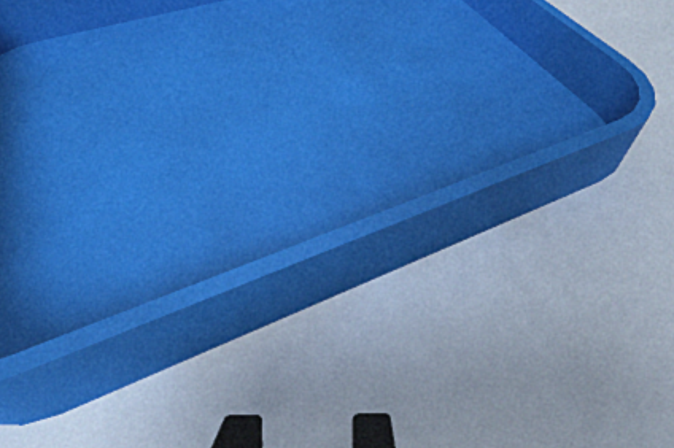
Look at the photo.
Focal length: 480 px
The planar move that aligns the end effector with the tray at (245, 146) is 0.03 m to the left and 0.07 m up.
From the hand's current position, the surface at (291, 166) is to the left.
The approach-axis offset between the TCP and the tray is 0.08 m.
